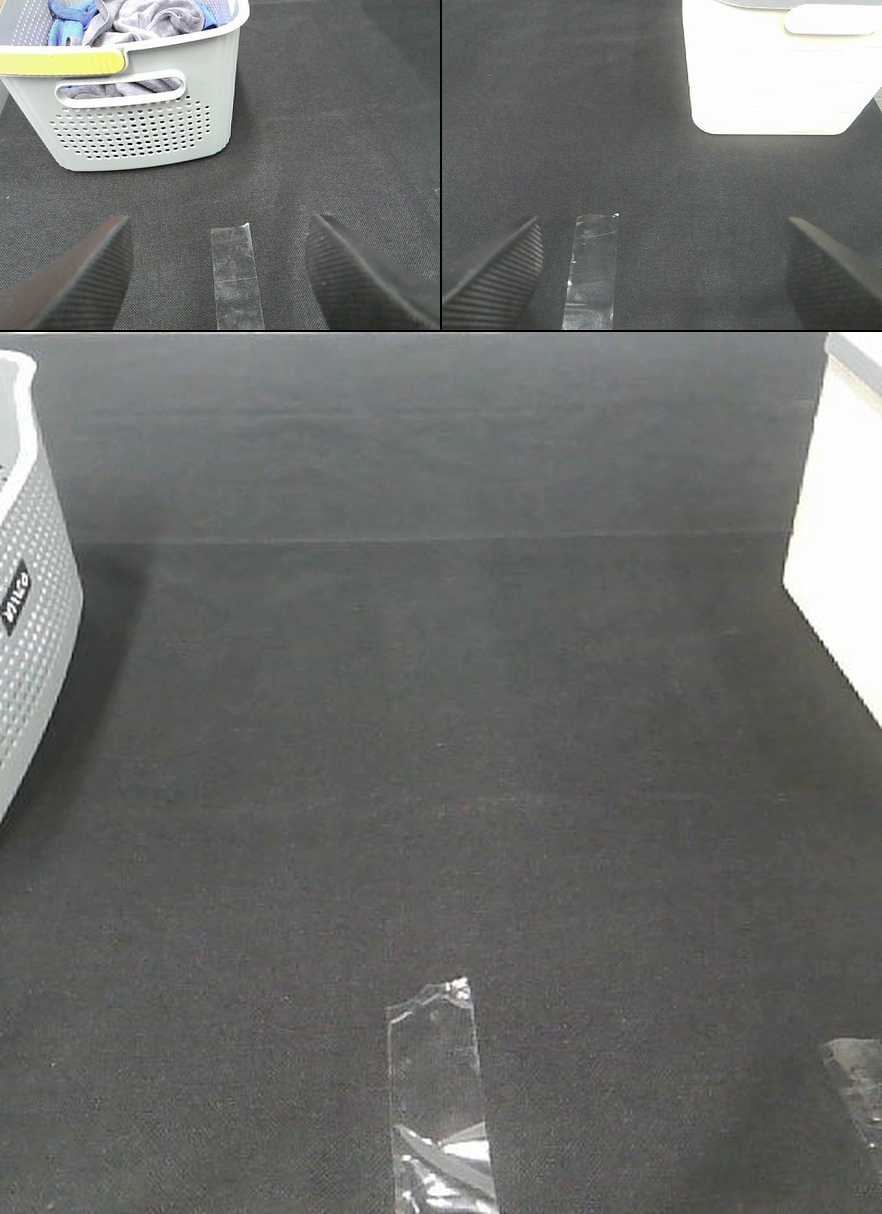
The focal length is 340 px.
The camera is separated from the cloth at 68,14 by 50.2 cm.
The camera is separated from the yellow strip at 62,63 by 28.8 cm.
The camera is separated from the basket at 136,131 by 37.5 cm.
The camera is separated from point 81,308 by 7.9 cm.
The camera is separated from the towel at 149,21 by 50.6 cm.
